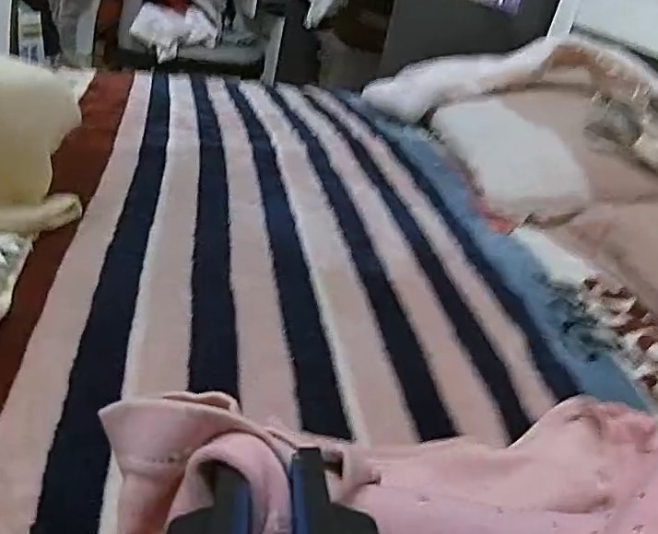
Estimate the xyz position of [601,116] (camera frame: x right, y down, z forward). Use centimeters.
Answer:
(39.8, -22.4, 73.7)

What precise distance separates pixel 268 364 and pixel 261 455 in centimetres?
24.9

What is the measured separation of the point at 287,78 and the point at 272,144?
161.2 centimetres

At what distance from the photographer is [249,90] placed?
102.5 cm

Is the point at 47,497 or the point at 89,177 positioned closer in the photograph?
the point at 47,497

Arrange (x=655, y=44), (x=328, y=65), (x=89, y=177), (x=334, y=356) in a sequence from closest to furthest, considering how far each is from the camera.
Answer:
(x=334, y=356), (x=89, y=177), (x=655, y=44), (x=328, y=65)

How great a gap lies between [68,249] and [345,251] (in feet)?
0.811

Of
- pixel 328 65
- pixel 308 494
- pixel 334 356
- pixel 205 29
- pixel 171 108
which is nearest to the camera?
pixel 308 494

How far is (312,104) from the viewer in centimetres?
100.0

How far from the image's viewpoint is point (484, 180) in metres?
0.734

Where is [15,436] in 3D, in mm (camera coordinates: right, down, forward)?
(-163, 87, 252)

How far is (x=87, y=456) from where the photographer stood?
0.257 meters

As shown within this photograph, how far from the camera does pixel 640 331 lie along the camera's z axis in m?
0.511

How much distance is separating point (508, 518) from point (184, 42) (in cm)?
168.2

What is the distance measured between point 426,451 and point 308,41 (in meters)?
2.118

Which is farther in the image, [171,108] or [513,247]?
[171,108]

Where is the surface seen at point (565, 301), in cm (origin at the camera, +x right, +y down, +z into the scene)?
(23.9, 3.1, 53.5)

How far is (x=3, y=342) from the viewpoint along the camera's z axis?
0.311 meters

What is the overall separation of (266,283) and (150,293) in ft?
0.309

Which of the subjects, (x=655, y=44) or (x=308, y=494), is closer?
(x=308, y=494)

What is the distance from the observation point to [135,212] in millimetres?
507

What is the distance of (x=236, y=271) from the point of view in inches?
17.84

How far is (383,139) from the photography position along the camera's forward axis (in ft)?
2.909
